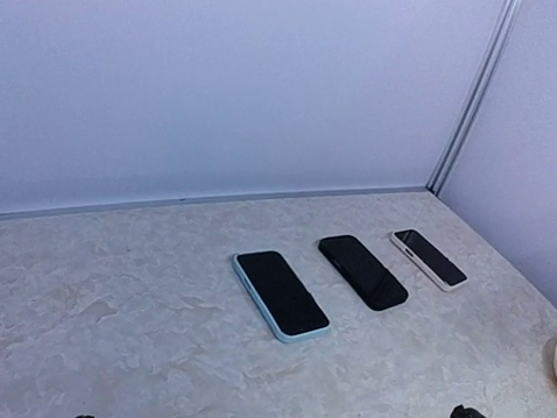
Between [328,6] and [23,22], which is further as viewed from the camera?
[328,6]

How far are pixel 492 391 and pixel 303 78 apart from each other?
1.808 ft

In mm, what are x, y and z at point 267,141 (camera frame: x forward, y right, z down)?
(695, -19, -115)

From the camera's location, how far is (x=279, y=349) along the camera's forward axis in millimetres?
448

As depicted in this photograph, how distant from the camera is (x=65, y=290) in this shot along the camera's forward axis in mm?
431

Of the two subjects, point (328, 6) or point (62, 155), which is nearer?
point (62, 155)

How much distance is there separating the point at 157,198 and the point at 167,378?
34.3 cm

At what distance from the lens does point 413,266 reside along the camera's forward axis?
26.11 inches

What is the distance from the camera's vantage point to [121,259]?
19.73 inches

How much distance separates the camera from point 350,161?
2.700ft

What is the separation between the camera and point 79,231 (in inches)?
20.57

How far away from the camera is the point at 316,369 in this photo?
43.6 centimetres

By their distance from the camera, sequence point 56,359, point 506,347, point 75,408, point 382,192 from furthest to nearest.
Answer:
1. point 382,192
2. point 506,347
3. point 56,359
4. point 75,408

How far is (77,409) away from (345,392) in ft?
0.92

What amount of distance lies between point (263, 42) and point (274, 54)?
28 mm

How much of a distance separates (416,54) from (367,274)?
1.462ft

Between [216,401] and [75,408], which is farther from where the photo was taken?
[216,401]

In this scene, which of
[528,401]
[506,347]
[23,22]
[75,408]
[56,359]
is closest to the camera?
[75,408]

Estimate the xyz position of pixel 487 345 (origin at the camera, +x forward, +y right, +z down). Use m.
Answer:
(0.540, 0.316, 0.199)

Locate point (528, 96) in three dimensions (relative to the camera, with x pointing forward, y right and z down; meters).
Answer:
(0.782, 0.556, -0.260)

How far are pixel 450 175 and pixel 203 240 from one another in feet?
2.29

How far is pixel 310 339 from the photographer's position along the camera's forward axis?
473 millimetres

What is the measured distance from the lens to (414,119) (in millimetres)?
842
